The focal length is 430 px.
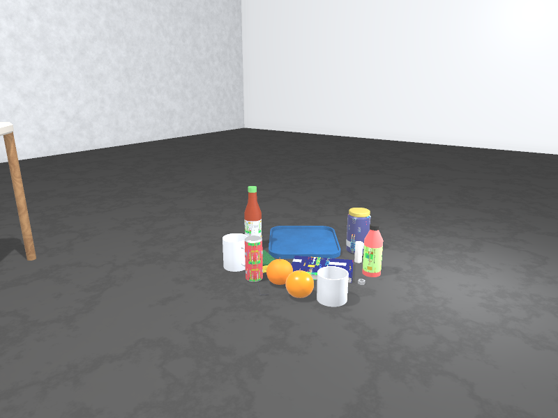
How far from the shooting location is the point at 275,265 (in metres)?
1.25

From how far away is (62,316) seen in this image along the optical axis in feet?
3.63

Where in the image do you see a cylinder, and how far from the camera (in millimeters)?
(358, 251), 1413 millimeters

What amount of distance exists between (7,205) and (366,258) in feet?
5.78

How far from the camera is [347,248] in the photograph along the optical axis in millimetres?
1504

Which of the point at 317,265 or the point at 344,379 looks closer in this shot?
the point at 344,379

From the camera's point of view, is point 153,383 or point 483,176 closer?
point 153,383

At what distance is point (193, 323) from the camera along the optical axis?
3.529ft

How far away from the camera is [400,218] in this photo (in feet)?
6.14

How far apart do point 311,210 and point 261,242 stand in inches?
29.95

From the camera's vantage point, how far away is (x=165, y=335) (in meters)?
1.03

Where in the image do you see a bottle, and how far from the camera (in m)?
(252, 214), 1.475 m

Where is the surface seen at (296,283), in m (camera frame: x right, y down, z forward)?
(0.049, 0.205, 1.163)

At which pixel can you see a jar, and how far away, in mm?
(357, 227), 1456 mm

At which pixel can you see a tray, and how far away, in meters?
(303, 242), 1.597 meters

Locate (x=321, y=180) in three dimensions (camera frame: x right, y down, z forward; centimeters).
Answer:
(25.9, -17.5, 257.0)

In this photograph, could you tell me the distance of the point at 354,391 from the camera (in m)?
0.84

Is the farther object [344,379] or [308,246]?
[308,246]

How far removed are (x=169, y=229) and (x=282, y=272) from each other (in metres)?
0.69

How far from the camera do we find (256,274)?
50.47 inches

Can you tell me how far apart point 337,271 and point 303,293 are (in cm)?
12.0
